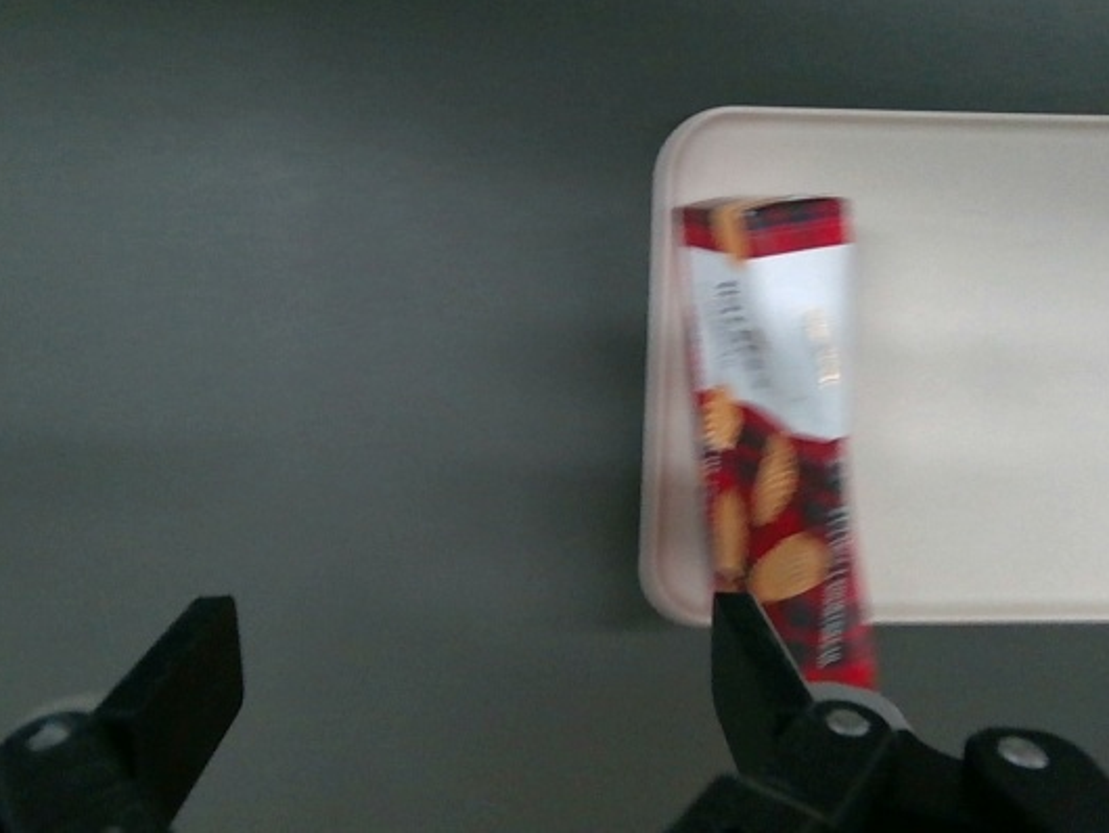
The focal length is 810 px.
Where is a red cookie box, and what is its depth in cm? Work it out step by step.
Position in the image: (775, 436)
Edge pixels: (700, 452), (844, 444)
Apparent size = √((844 - 700)² + (452 - 444)²) = 144 px
Physical size ≈ 6.3 cm
Distance = focal length · physical size / apparent size = 810 · 6.3 / 144 = 35.4 cm
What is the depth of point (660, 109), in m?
0.40
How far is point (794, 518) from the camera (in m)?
0.33
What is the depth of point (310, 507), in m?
0.41
